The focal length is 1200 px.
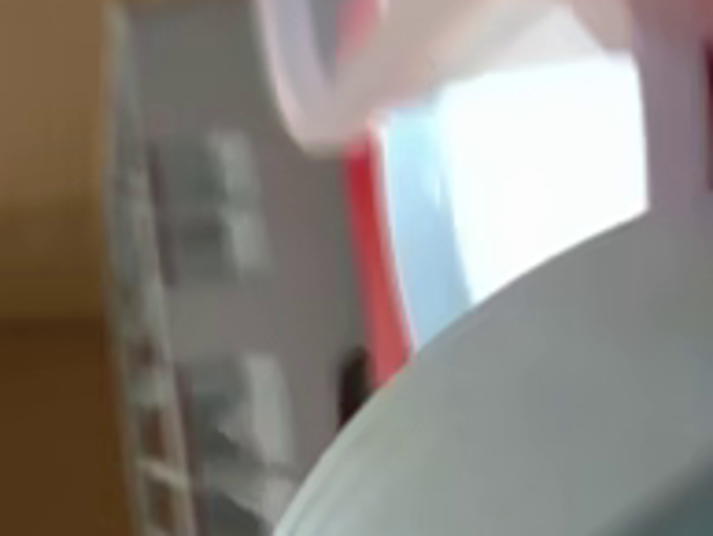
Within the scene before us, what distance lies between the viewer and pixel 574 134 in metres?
0.31

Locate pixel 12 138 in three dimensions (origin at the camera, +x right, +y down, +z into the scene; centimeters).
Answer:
(-23.0, -8.6, 79.2)

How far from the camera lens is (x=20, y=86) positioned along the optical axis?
73.4 centimetres

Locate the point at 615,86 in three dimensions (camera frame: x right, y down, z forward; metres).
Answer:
(0.056, -0.039, 0.283)

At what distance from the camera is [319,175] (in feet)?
1.68

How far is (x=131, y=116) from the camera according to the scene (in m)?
0.52

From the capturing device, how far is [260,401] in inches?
19.60

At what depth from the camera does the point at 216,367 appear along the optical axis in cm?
49.6

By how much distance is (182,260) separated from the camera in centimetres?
49.8

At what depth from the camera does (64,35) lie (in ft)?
2.26

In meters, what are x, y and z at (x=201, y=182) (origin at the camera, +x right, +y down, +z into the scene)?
(-0.066, -0.035, 0.503)

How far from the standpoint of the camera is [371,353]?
0.50 metres
